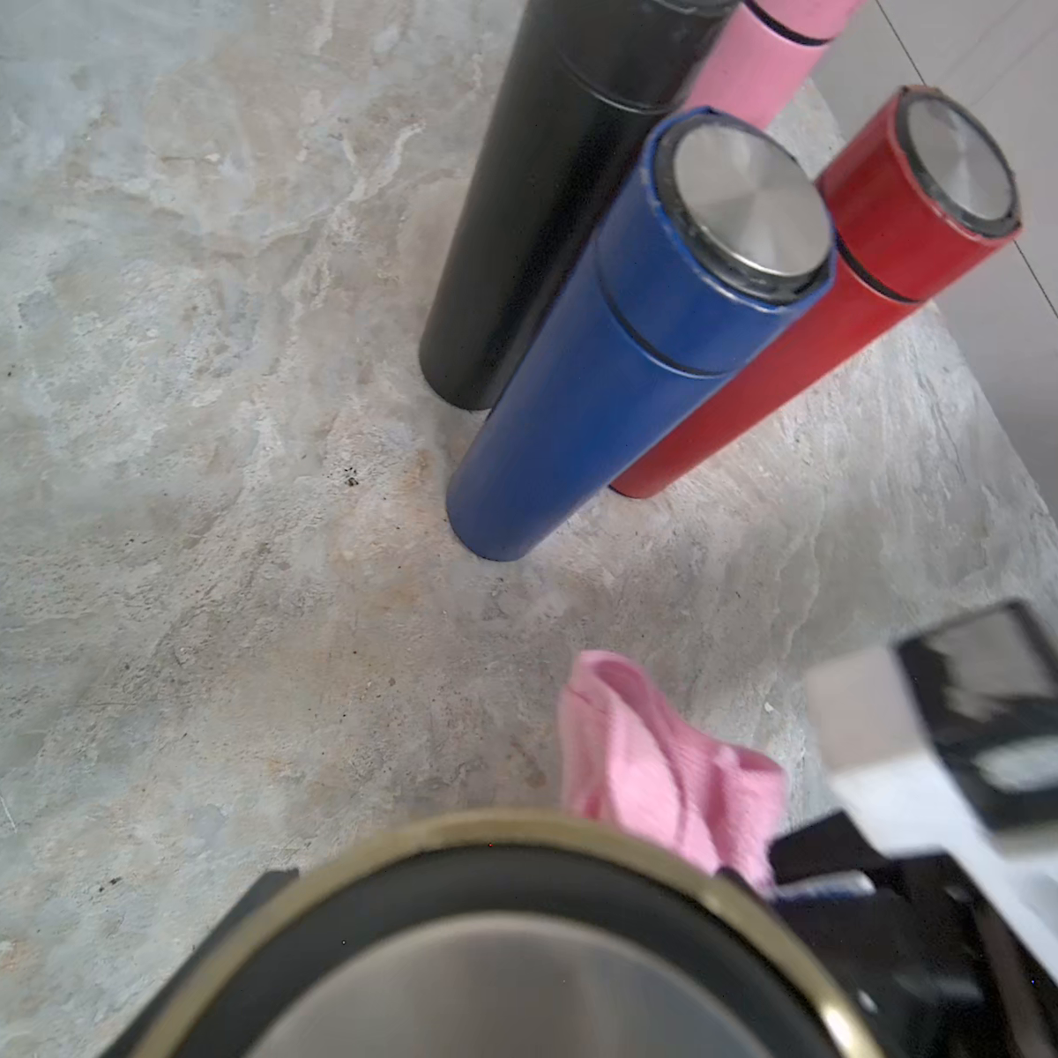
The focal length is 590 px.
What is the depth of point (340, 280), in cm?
36.5
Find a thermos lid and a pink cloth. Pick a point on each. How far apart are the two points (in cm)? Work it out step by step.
Thermos lid: at (745, 207), depth ≈ 15.8 cm
Pink cloth: at (680, 787), depth ≈ 17.3 cm
Offset in the image plane ≈ 15.2 cm
Depth offset = 17.3 - 15.8 = 1.5 cm
Total distance = sqrt(offset in the image plane^2 + depth offset^2) = sqrt(15.2^2 + 1.5^2) = 15.3 cm
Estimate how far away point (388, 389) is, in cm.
35.7
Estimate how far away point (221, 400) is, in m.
0.32
